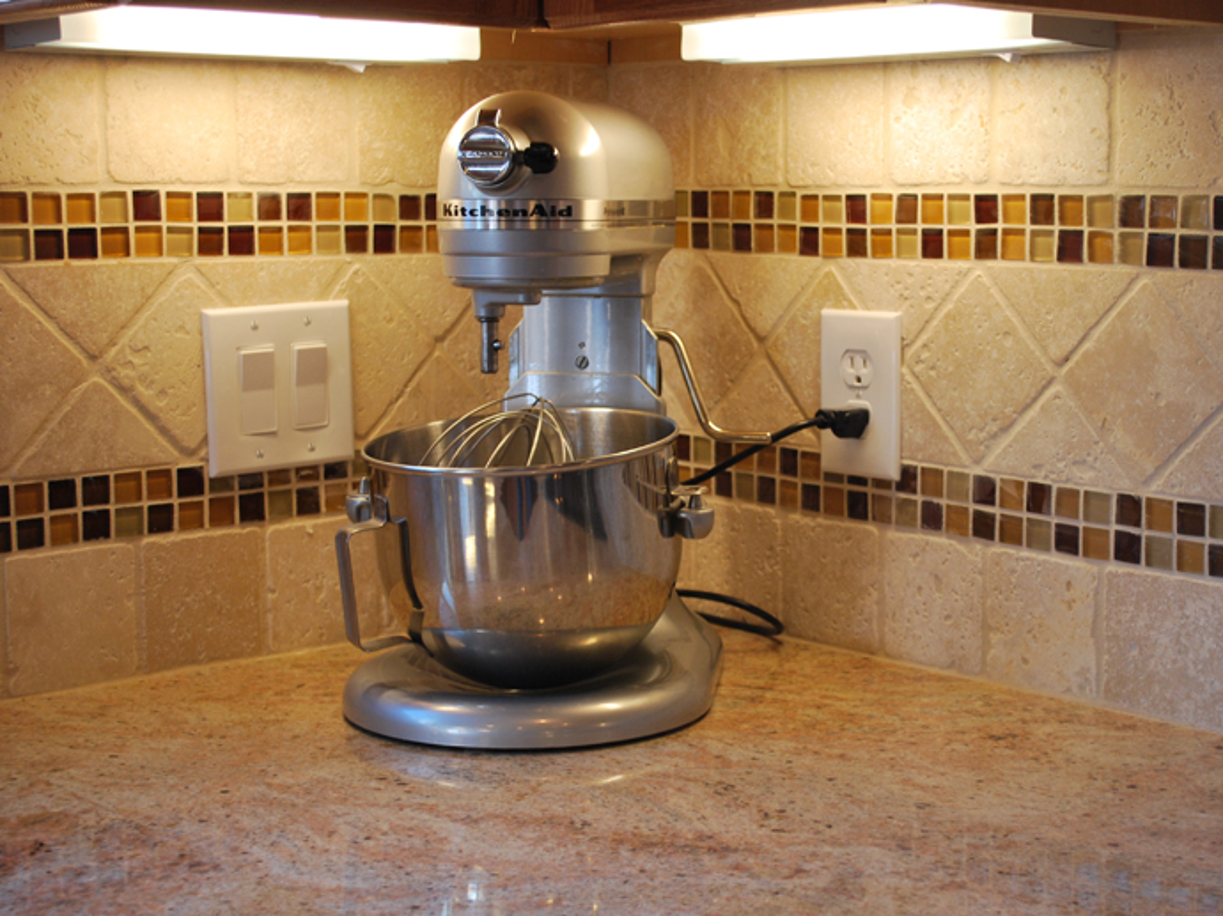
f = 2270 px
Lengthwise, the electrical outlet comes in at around 0.12 m.
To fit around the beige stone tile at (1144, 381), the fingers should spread 0.09 m.
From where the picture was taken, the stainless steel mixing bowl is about 1.39 m away.
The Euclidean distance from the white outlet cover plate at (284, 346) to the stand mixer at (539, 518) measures 0.32 m.
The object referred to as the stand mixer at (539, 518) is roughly 0.41 m long.
